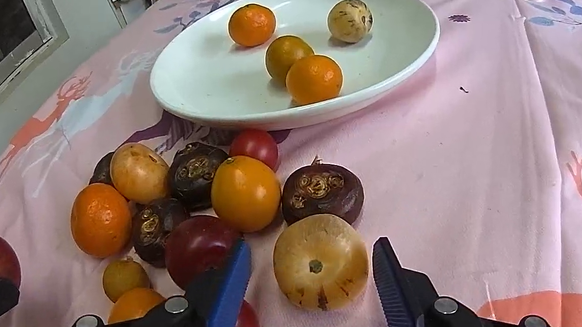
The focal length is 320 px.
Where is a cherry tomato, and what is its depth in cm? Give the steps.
Pixel: (255, 143)
Opposite edges: (234, 139), (277, 153)
Apparent size = √((277 − 234)² + (153 − 139)²) = 45 px
True size ≈ 2.7 cm
Distance = focal length × true size ÷ apparent size = 320 × 2.7 ÷ 45 = 19.2 cm
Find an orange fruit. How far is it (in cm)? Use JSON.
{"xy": [102, 217], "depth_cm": 14.9}
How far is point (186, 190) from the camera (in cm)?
17.1
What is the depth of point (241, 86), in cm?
25.0
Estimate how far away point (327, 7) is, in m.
0.32
